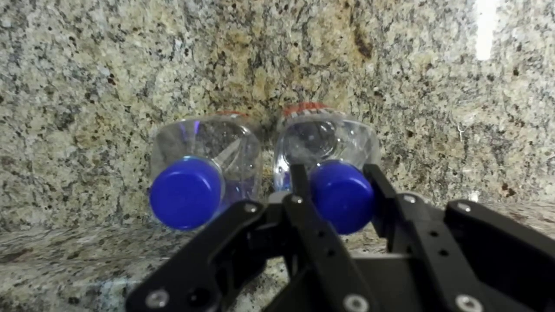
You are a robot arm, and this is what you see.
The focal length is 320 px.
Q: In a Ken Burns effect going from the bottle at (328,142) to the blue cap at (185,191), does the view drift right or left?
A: left
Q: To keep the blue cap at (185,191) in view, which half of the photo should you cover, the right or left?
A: right
